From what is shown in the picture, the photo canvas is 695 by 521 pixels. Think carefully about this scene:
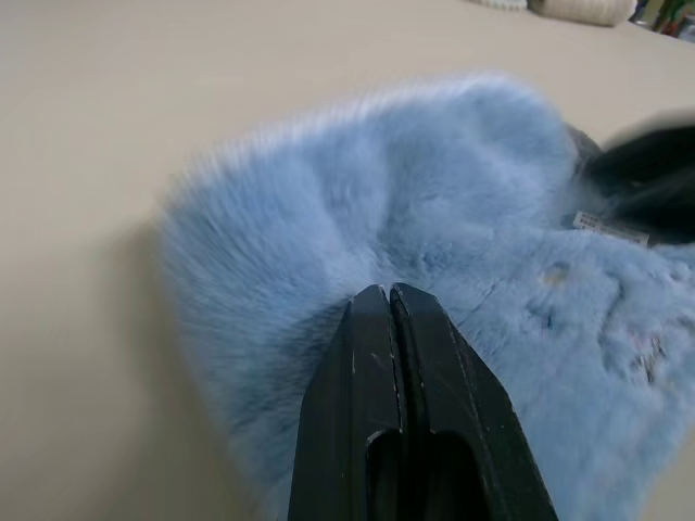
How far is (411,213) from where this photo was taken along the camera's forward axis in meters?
0.122

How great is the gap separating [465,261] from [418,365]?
0.180 feet

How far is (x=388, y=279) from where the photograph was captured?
0.109 metres

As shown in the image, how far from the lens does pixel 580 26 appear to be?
523 millimetres

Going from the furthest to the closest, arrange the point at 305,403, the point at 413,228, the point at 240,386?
the point at 413,228, the point at 240,386, the point at 305,403

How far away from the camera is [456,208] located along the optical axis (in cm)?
12.5

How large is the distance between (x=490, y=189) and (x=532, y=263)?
0.028 meters

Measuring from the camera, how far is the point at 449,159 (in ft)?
0.414

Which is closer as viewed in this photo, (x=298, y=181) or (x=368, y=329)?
(x=368, y=329)

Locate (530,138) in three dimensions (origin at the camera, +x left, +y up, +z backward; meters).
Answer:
(-0.059, 0.040, -0.138)

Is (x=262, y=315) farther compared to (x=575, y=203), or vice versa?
(x=575, y=203)

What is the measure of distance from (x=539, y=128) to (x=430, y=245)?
6.0 centimetres

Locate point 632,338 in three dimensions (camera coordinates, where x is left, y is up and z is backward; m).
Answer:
(-0.068, -0.018, -0.101)

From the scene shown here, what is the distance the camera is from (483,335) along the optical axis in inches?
3.91

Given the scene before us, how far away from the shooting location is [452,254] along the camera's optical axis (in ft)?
0.382

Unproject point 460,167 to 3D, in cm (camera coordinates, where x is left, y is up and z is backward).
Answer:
(-3.4, 2.8, -12.7)

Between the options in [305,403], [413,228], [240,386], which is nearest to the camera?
[305,403]

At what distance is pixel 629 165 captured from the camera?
0.146 metres

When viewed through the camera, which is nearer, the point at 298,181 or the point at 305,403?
the point at 305,403

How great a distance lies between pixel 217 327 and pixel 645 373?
0.096 meters

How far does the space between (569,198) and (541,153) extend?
0.019 metres

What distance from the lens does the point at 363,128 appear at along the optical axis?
11.8 centimetres
